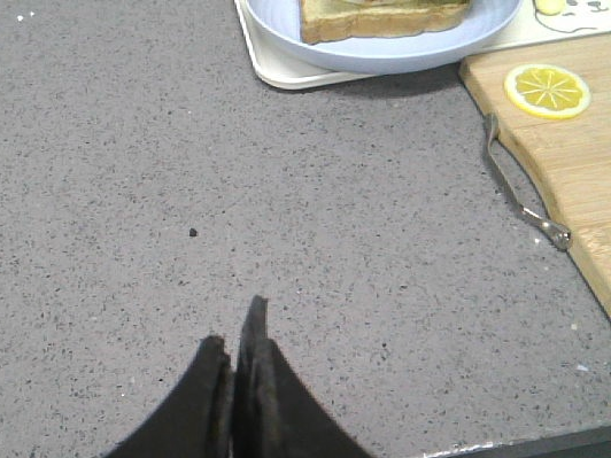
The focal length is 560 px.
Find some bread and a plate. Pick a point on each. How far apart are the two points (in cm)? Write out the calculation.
Bread: at (326, 20), depth ≈ 45.1 cm
Plate: at (372, 56), depth ≈ 41.0 cm
Offset in the image plane ≈ 5.1 cm
Depth offset = 45.1 - 41.0 = 4.1 cm
Total distance = √(offset in the image plane² + depth offset²) = √(5.1² + 4.1²) = 6.5 cm
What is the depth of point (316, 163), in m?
0.41
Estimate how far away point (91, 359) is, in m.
0.33
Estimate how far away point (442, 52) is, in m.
0.41
